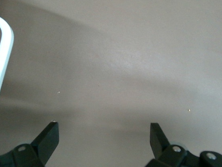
Prompt: Tell me whether the handle located at (0, 70) sits left of the fingers. Return a boolean.
Response: True

Prompt: What's the distance from my viewpoint to the handle located at (0, 70)?
Response: 13.6cm

Prompt: Need the vertical delta between the gripper's pointing axis and the handle located at (0, 70) in tool coordinates.
Response: Up: 6.6cm

